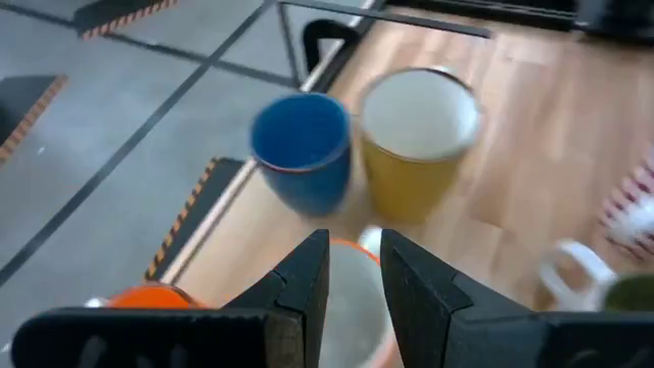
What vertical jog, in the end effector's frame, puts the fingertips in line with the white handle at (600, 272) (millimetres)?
Move the gripper 88 mm down.
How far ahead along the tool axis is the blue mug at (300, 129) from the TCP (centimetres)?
20.6 cm or so.
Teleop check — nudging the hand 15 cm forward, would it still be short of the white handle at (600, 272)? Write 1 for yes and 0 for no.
0
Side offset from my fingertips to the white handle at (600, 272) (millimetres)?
I'd say 192 mm to the right.
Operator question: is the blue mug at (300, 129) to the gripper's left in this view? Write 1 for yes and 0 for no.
1
